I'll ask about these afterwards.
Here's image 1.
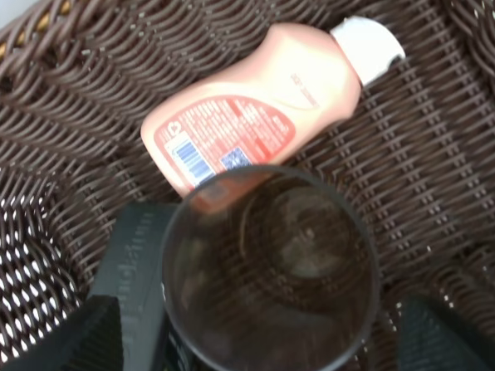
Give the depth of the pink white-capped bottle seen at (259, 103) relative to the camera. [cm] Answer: approx. 21.3 centimetres
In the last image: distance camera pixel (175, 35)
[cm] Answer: approx. 20.2 centimetres
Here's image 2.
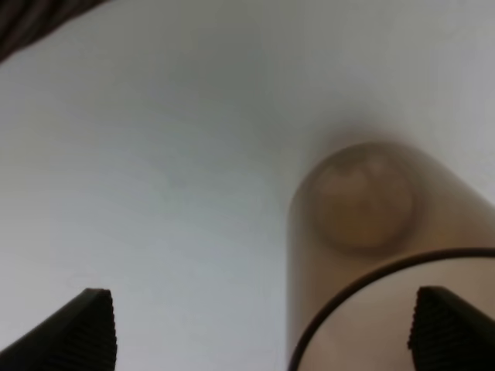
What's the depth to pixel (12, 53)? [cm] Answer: approx. 17.1 centimetres
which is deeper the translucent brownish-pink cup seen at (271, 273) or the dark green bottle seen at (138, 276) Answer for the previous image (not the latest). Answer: the translucent brownish-pink cup
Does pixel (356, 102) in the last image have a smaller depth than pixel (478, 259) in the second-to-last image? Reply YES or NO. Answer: YES
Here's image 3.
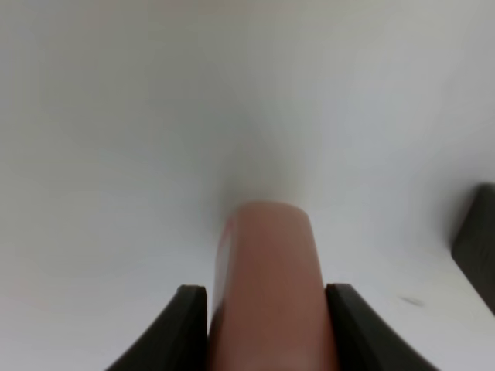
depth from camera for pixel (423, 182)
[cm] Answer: approx. 16.8 centimetres
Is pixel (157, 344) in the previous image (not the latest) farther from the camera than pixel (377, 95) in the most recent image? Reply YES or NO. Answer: YES
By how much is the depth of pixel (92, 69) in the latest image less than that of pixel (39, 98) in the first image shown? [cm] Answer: 5.1 centimetres
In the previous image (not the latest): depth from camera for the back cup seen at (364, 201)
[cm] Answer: approx. 18.6 centimetres
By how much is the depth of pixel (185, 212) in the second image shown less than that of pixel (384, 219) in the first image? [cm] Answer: 6.0 centimetres
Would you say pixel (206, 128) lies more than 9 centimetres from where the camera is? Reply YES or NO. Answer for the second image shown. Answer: YES
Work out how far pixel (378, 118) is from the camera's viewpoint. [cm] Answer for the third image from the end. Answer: approx. 24.7 centimetres
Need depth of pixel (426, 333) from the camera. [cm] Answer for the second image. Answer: approx. 10.7 centimetres
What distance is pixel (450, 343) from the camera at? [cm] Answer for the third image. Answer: approx. 19.3 centimetres
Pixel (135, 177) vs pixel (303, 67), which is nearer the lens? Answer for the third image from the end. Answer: pixel (303, 67)
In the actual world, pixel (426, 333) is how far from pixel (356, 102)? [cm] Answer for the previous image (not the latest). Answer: approx. 9.2 centimetres
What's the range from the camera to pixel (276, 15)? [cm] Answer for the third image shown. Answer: approx. 15.0 centimetres
